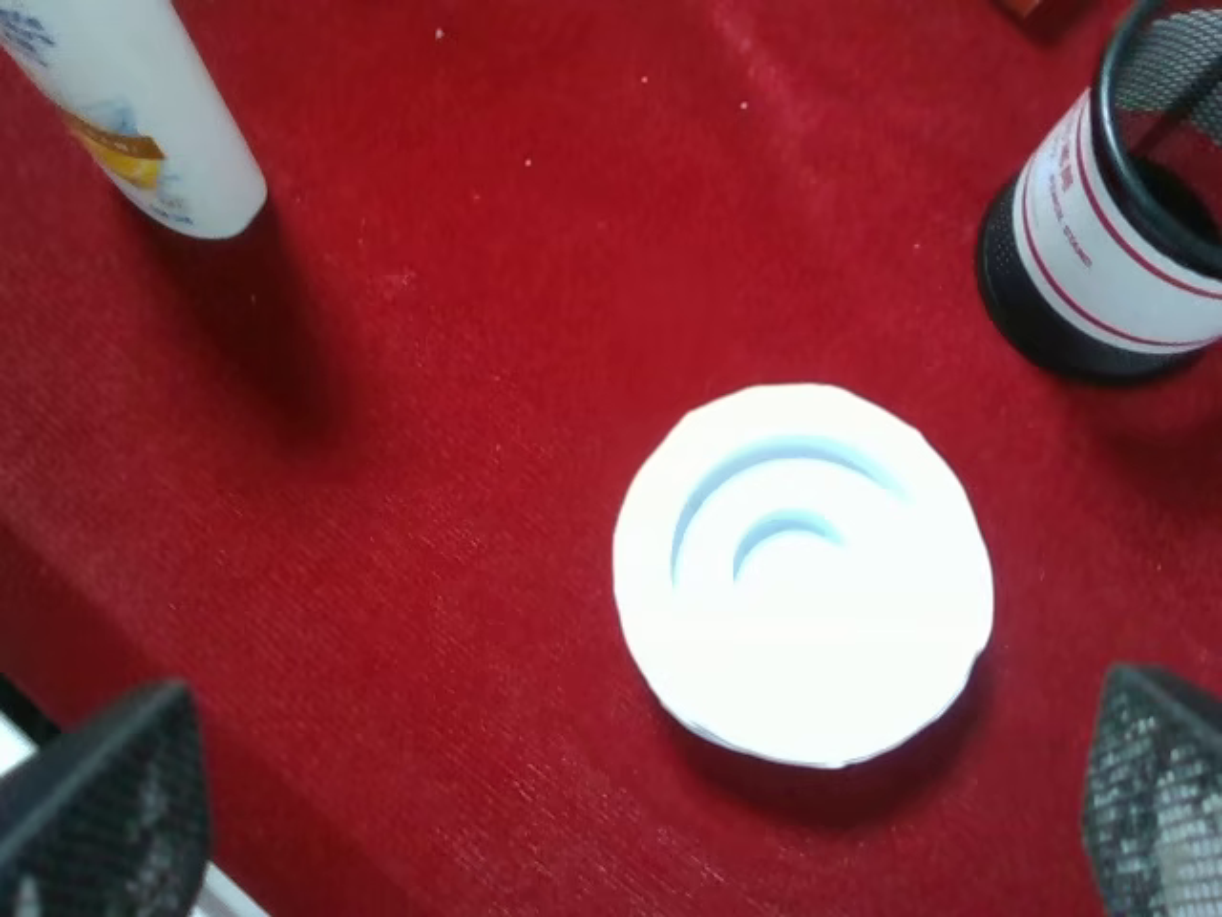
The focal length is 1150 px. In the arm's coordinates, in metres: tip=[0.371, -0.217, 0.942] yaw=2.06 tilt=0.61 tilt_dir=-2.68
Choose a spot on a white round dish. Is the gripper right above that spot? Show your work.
White round dish: pixel (800, 572)
Where the gripper would land: (608, 733)
Gap right in the image ≈ 0.056 m
Gap up in the image ≈ 0.045 m
Image right, in the arm's axes = (cos(yaw), sin(yaw)) = (cos(2.06), sin(2.06)) = (-0.470, 0.883)
Image up, in the arm's axes = (-sin(yaw), cos(yaw)) = (-0.883, -0.470)
Move = gap right × image right + gap up × image up = 0.056 × (-0.470, 0.883) + 0.045 × (-0.883, -0.470) = (-0.066, 0.028) m
New position = tip + move = (0.371, -0.217) + (-0.066, 0.028) = (0.305, -0.189) m
Length of the move = √((-0.066)² + 0.028²) = 0.072 m
Lined up (within 0.02 m)? 0.072 ≥ 0.02, so no
